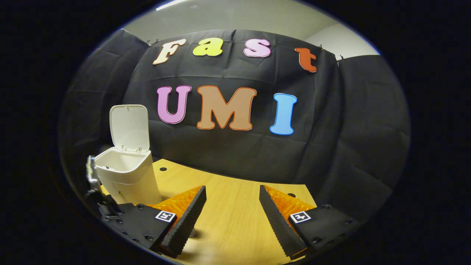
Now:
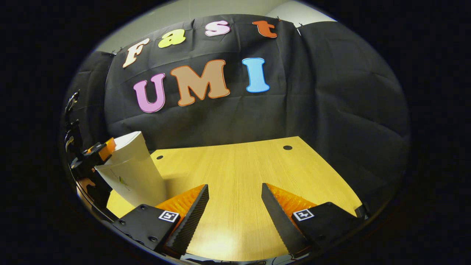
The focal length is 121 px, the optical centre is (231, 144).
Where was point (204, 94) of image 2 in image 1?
[225, 123]
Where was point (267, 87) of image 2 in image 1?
[291, 130]
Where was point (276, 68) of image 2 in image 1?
[306, 111]
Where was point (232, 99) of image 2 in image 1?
[252, 135]
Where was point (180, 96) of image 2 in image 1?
[200, 117]
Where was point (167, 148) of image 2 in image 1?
[173, 162]
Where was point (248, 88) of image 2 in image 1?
[271, 128]
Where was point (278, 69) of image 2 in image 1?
[308, 112]
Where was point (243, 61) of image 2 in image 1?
[275, 96]
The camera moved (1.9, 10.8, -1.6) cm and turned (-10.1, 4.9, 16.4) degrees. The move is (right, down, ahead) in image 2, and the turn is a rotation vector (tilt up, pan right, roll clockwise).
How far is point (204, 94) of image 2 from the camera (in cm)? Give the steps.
In image 1: (225, 123)
Lens distortion: too large to triangulate
Depth ~ 65.9 cm
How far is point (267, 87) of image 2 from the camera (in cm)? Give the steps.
In image 1: (291, 130)
Lens distortion: too large to triangulate
Depth ~ 65.1 cm
